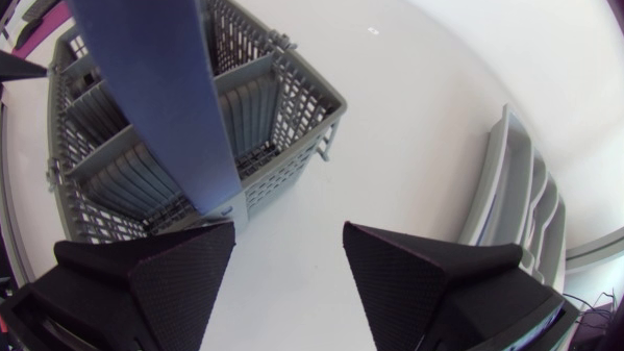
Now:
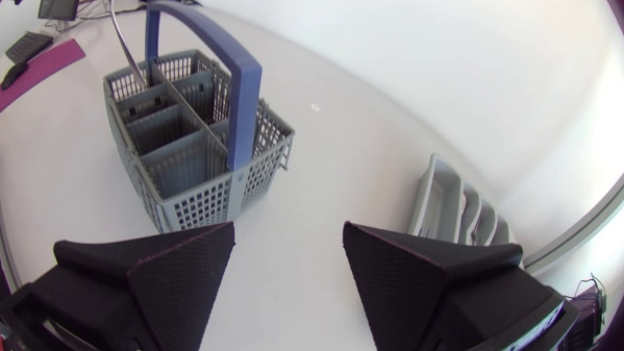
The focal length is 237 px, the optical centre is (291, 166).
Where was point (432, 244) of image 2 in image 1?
on the gripper
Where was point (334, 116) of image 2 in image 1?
[396, 44]
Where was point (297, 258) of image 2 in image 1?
[347, 218]
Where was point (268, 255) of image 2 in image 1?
[309, 211]
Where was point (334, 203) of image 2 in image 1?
[398, 147]
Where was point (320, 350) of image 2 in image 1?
[358, 340]
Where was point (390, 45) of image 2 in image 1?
out of view
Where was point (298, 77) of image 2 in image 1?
[352, 0]
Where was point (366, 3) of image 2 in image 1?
out of view
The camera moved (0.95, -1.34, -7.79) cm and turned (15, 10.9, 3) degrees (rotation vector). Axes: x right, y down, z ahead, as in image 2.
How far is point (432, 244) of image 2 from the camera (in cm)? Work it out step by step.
Match in image 1: it moves with the camera, so can't triangulate
Depth by eye ~ 6.3 cm
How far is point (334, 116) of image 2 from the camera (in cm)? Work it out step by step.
Match in image 1: (396, 44)
Lens distortion: too large to triangulate
Depth by eye ~ 49.4 cm
